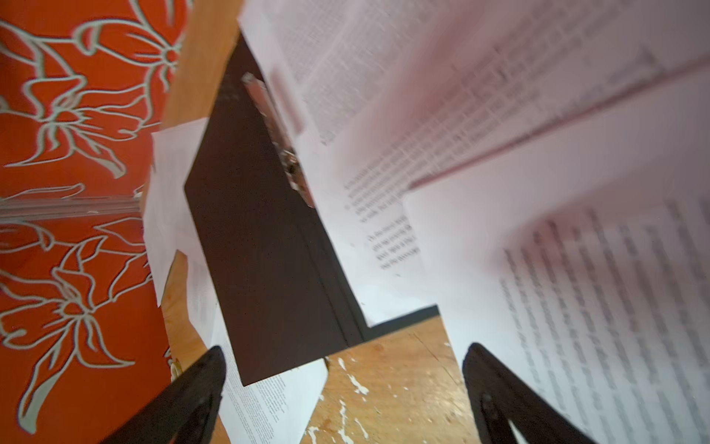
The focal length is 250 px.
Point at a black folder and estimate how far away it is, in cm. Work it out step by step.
Position in the image: (294, 318)
Endpoints: (233, 52), (341, 350)
Size in the image = sqrt((341 - 233)**2 + (350 - 52)**2) = 317 px
Real size ~ 30.5 cm
Depth = focal length * real size / size in the image = 250 * 30.5 / 317 = 24.1 cm
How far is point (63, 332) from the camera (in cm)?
56.7
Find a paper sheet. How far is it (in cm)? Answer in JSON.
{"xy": [563, 235], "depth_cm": 10.5}
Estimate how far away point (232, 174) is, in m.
0.301
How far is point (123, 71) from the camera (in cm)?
41.4
